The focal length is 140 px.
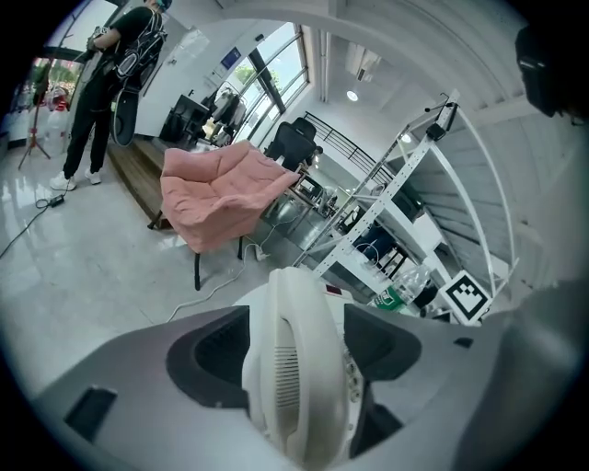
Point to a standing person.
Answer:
(110, 83)

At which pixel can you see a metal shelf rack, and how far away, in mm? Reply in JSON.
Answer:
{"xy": [387, 212], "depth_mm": 649}

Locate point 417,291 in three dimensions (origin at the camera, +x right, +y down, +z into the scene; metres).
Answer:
(0.275, 0.125, 0.241)

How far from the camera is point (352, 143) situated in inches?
212.31

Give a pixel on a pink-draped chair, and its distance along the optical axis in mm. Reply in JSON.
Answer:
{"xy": [216, 193], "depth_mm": 893}

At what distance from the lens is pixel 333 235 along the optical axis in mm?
1200

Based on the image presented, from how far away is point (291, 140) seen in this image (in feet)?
4.711

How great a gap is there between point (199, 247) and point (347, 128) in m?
7.329

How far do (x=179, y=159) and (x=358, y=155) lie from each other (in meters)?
7.017

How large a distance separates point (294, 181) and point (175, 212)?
0.783 m

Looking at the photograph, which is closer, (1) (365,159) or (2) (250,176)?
(2) (250,176)

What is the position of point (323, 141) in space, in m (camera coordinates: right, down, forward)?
(1.297, -4.492, 5.723)

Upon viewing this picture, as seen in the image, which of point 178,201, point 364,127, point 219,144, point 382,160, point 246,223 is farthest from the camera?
point 364,127

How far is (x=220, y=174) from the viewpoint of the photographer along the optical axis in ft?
3.076

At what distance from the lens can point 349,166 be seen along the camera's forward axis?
5.834m

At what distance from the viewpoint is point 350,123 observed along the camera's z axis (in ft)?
16.543

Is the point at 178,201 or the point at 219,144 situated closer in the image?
the point at 178,201

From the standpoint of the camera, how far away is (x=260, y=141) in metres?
5.079

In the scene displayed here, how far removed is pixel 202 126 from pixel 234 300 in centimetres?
336.7

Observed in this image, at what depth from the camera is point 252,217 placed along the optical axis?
32.92 inches
